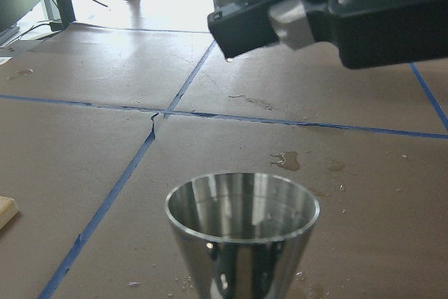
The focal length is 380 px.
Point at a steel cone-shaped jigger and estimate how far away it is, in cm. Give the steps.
Pixel: (225, 247)
Edges: (180, 249), (303, 249)
Span in pixels = 303 - 180 = 123 px
Actual span: about 5.6 cm
Distance = focal length * actual span / span in pixels = 380 * 5.6 / 123 = 17.3 cm
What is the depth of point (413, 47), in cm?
12.2
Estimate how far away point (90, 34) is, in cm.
92.9
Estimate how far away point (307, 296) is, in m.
0.308
